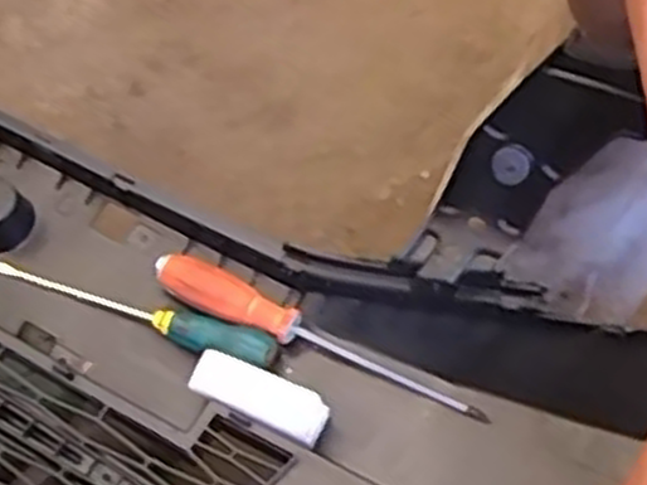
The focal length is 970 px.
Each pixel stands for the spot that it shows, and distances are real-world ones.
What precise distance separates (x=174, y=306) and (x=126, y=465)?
0.435ft

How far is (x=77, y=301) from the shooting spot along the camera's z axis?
743 mm

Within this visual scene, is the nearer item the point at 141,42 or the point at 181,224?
the point at 181,224

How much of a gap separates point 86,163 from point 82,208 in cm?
3.7

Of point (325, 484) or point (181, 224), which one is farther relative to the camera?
point (181, 224)

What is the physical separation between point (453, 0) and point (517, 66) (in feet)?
0.592

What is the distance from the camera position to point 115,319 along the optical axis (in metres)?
0.732

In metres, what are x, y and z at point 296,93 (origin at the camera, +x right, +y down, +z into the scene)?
(-0.037, -0.196, 1.309)

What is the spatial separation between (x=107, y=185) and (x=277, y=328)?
0.649 feet

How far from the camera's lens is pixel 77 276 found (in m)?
0.753

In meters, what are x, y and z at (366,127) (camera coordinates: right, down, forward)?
(0.053, -0.143, 1.241)

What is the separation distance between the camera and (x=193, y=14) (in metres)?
1.442

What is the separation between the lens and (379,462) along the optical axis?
26.49 inches

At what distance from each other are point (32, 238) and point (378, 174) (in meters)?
0.509

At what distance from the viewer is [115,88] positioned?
131.9 cm

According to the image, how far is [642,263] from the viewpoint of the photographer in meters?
0.779

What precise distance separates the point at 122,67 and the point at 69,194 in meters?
0.602

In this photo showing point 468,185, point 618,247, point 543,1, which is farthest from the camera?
point 543,1

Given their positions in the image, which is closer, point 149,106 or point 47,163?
point 47,163

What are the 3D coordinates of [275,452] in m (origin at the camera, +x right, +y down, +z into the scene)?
(-0.032, 0.139, 0.633)

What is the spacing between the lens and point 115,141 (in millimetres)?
1243

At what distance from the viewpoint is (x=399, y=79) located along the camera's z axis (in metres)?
1.290

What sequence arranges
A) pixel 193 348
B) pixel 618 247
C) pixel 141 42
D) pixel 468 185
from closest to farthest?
pixel 468 185 < pixel 193 348 < pixel 618 247 < pixel 141 42
